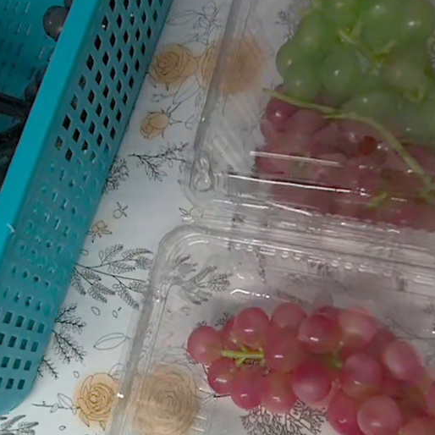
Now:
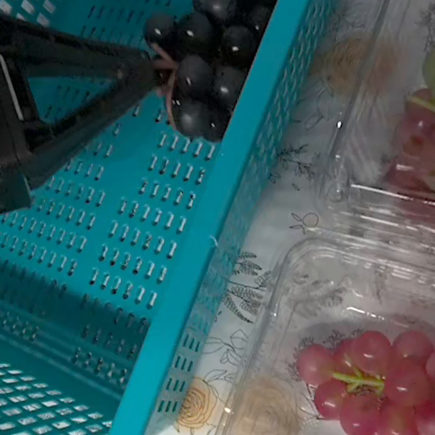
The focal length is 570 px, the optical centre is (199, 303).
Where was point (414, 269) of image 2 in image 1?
[290, 248]
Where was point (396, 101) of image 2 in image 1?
[262, 96]
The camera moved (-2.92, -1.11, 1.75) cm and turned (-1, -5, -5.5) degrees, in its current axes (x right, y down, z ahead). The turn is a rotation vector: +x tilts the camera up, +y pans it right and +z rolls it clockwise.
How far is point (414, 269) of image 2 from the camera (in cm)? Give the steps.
In image 1: (290, 248)
Lens distortion: small
Corrected for the turn = (290, 248) rotated by (1, 5, 5.5) degrees = (347, 248)
Shift in x = 347 - 414 = -67 px
Pixels from centre = 347 - 199 = 148 px
Depth = (focal length * move right - pixels from centre * move ahead) / shift = (570 * (-2.92) - 148 * 1.75) / (-67) = (-1664.4 - 259) / (-67) = -1923.4 / (-67) = 28.7 cm
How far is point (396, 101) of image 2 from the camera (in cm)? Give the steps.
In image 1: (262, 96)
Lens distortion: small, but non-square pixels can throw off triangulation
Depth: about 31.1 cm
